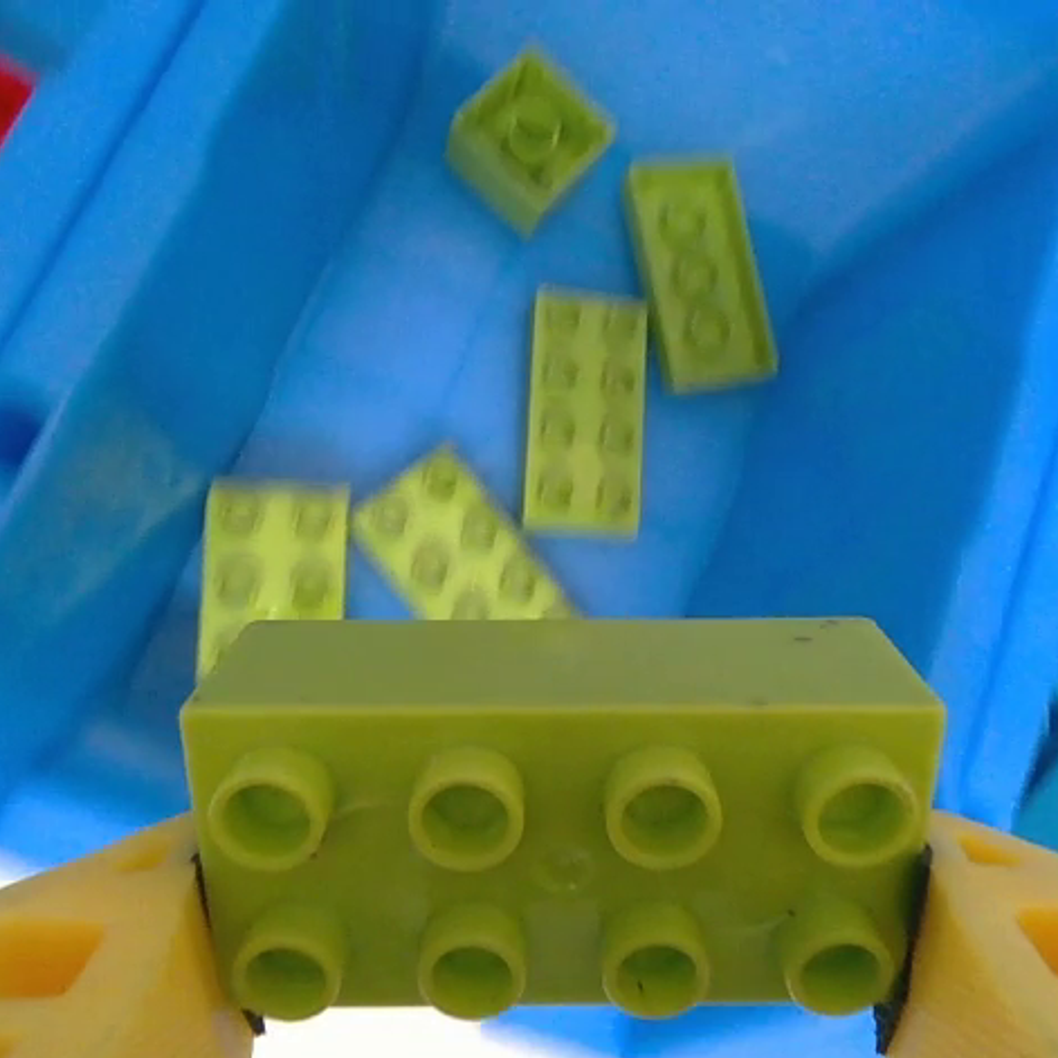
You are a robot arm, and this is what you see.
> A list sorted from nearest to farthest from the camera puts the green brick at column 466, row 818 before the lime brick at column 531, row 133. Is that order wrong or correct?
correct
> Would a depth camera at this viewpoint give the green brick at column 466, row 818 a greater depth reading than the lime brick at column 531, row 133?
no
